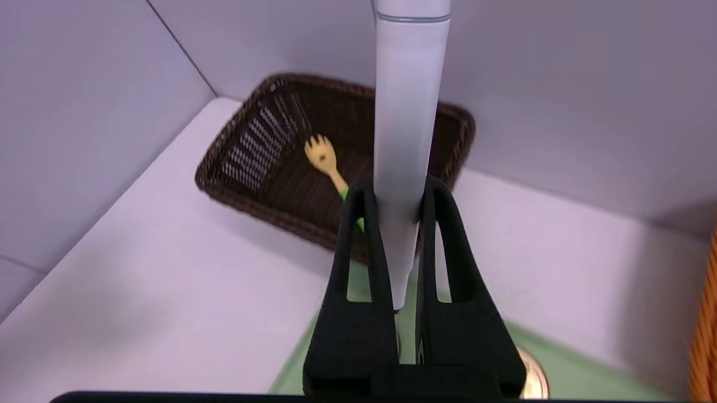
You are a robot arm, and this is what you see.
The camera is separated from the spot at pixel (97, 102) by 51.0 centimeters.
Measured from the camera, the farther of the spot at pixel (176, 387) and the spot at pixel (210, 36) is the spot at pixel (210, 36).
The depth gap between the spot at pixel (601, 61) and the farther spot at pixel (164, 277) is 21.0 centimeters.
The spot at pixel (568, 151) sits 36.7 centimeters from the camera.
